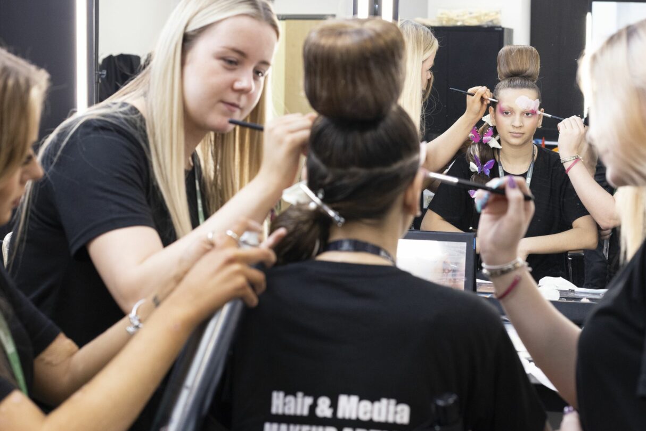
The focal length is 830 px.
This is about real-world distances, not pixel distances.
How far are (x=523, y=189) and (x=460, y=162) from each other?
4.01ft

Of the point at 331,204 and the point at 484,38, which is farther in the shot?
the point at 484,38

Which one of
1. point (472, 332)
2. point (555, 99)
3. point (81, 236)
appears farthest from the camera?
point (555, 99)

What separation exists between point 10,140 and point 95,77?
2.07 meters

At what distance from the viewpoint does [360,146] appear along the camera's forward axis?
956 mm

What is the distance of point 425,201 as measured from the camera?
2313 mm

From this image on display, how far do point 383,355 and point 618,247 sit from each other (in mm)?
1542

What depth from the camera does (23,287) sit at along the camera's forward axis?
1261 millimetres

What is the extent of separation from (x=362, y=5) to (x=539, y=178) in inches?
33.8

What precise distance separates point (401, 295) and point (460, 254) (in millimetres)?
1132

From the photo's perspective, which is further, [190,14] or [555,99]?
[555,99]

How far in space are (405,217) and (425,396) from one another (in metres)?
0.23

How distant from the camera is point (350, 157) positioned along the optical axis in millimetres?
958

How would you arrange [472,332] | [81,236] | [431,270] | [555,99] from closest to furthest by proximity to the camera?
[472,332] → [81,236] → [431,270] → [555,99]

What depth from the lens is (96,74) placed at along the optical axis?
2865 millimetres

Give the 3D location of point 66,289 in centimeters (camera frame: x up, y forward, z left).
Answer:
(-11, 124, 38)

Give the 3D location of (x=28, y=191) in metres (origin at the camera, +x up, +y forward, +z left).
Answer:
(0.04, 1.28, 0.45)

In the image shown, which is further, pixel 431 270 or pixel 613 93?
pixel 431 270

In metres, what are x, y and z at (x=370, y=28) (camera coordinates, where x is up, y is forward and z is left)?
(0.22, 0.96, -0.06)

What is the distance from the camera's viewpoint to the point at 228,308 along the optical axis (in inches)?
35.8

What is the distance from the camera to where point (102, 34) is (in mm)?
2812

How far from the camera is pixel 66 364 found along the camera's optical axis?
1.11m

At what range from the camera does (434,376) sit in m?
0.90
